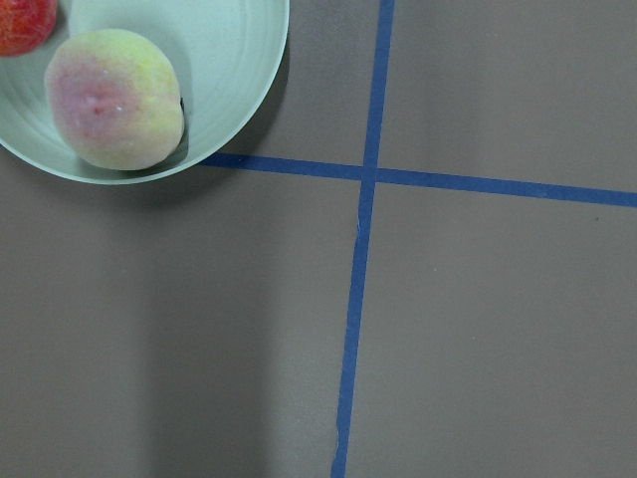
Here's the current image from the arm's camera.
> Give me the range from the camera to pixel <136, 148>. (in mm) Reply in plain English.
Somewhere near 274 millimetres.
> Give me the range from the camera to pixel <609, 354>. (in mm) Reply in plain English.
Somewhere near 338 millimetres.
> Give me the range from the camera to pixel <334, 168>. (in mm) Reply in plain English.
Somewhere near 331 millimetres.
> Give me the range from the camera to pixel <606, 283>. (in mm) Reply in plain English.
Somewhere near 336 millimetres.
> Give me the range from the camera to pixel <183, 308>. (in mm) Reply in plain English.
Somewhere near 335 millimetres.
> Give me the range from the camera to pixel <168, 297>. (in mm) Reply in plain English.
Somewhere near 335 millimetres.
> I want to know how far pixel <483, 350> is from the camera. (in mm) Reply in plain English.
The camera is 338 millimetres from pixel <483, 350>.
